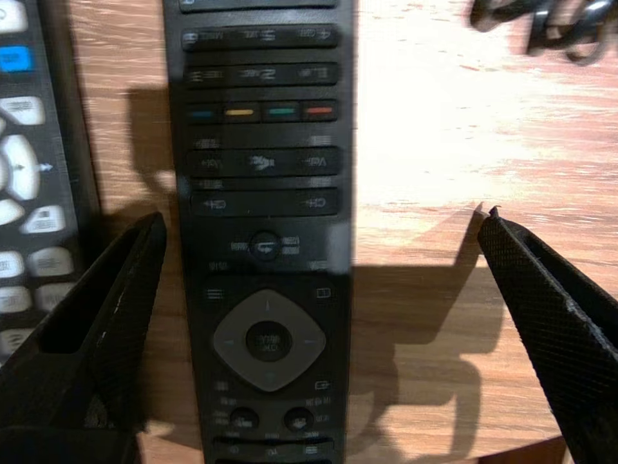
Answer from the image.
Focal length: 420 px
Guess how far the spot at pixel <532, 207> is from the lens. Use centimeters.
12.9 cm
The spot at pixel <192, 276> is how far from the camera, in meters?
0.116 m
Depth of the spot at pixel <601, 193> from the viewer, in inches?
5.0 in
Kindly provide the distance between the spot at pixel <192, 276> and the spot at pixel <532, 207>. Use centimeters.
10.3 cm
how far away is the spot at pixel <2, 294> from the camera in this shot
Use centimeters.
11.2 cm
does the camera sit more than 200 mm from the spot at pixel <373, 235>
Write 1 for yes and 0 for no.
0
